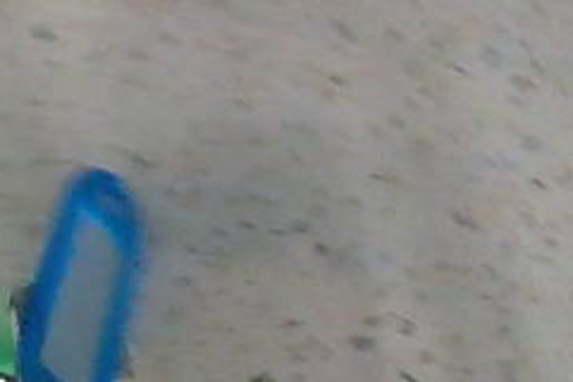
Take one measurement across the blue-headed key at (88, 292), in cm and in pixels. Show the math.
True span ≈ 2.1 cm
Edge pixels: (35, 283), (134, 301)
Apparent span = sqrt((134 - 35)^2 + (301 - 283)^2) = 101 px
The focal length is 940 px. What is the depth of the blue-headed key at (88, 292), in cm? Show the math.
Distance = focal length * true span / apparent span = 940 * 2.1 / 101 = 19.5 cm
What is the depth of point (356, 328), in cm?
19.4
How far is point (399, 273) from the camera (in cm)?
19.4
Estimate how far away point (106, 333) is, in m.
0.190
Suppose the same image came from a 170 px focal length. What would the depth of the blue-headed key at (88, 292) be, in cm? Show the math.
Distance = focal length * true span / apparent span = 170 * 2.1 / 101 = 3.5 cm
